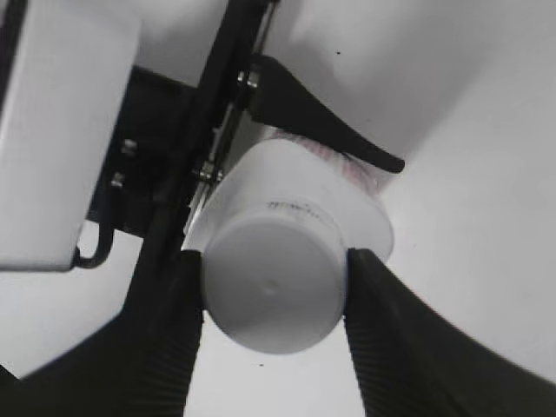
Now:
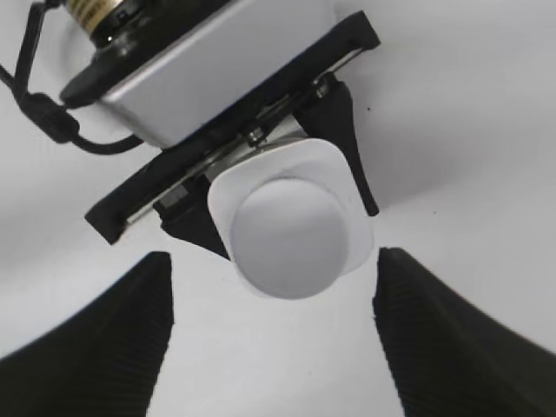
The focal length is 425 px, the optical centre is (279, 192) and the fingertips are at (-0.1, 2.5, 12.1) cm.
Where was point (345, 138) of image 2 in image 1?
[308, 113]
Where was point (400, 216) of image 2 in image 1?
[433, 152]
